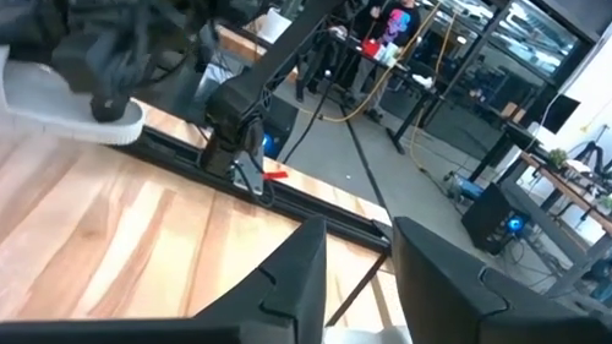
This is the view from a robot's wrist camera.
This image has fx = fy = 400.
quick q: the point at 454,229 under 5 m from the cam?
Yep.
How far off is the point at 433,201 from whoever took this picture, in m?
3.72
What's the range from the camera to the point at 347,158, in m?
3.54
camera to the point at 606,12 distance pls
Give it in m.
4.59
How far from the camera would you say the point at 437,284 is, in m?
0.08
Work out whether the point at 375,194 or the point at 515,20 is the more distant one.
point at 515,20
